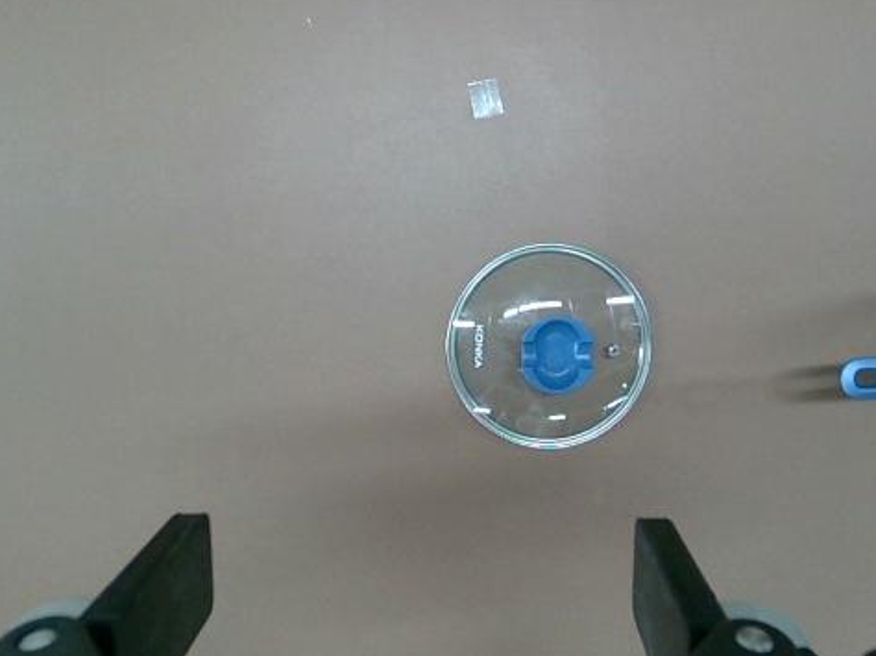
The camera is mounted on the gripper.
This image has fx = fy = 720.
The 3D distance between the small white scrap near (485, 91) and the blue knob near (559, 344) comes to 22 centimeters.
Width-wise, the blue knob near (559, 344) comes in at 6 centimeters.
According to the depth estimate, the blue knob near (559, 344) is 56 centimeters from the camera.
